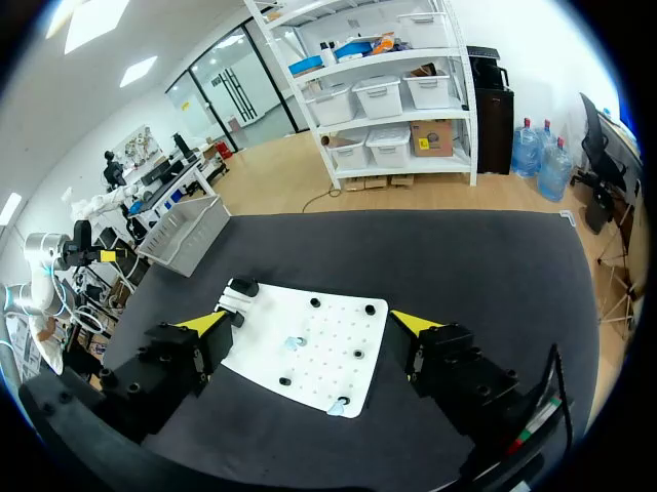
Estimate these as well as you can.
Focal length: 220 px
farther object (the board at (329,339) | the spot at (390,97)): the spot at (390,97)
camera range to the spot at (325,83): 60.6 inches
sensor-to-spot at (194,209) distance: 25.9 inches
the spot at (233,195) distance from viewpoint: 105.6 inches
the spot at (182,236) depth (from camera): 26.5 inches
